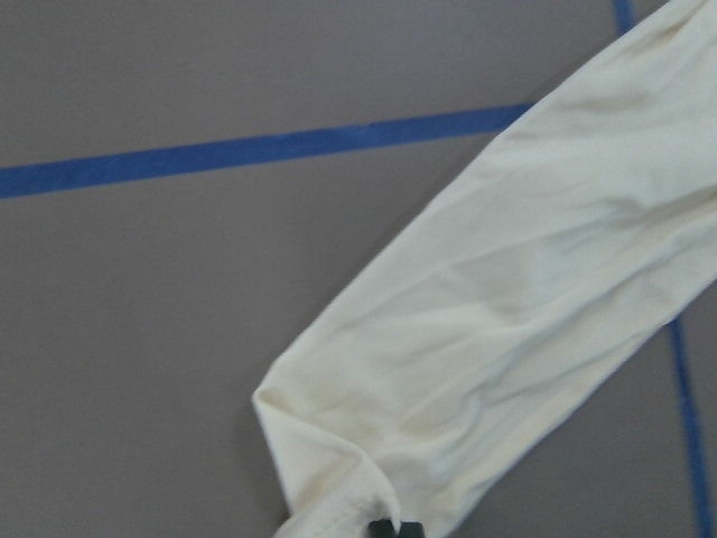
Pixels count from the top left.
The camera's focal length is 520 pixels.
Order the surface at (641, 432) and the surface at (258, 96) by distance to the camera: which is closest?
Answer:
the surface at (258, 96)
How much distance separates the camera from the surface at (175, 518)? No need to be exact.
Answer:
7 inches
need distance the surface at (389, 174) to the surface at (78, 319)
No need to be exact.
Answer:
5 inches
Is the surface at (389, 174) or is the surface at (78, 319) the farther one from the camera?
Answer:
the surface at (389, 174)
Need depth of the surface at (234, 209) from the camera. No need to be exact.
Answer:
8 inches
